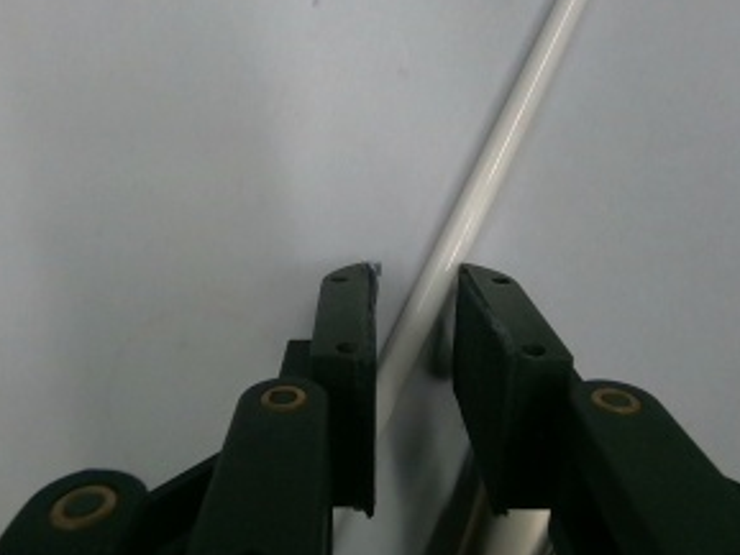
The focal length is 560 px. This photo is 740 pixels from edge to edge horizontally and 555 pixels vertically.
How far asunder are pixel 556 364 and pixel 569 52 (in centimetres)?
7.0

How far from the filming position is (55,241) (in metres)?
0.113

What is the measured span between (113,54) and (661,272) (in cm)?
11.9

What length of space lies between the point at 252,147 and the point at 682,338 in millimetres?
95

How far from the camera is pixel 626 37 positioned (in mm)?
109

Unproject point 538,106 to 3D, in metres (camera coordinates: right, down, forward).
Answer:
(0.034, -0.034, 0.110)

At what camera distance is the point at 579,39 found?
109 millimetres

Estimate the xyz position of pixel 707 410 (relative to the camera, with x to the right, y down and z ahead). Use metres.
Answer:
(0.069, 0.027, 0.112)

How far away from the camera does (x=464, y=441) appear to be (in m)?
0.113

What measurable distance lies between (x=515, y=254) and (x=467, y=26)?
46 mm

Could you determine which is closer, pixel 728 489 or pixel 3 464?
pixel 728 489

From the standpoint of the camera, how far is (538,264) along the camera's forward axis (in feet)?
0.366

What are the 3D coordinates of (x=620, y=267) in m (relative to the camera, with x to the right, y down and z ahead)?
(0.050, -0.002, 0.111)

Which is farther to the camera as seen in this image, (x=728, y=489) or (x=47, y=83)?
(x=47, y=83)

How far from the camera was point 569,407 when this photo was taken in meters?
0.068

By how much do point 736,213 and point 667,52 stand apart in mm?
35

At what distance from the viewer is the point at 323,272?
0.113m

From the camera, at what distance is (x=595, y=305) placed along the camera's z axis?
112mm

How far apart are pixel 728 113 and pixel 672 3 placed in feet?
0.080

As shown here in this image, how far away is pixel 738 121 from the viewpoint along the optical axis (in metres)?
0.109

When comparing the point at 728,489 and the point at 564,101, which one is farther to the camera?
the point at 564,101
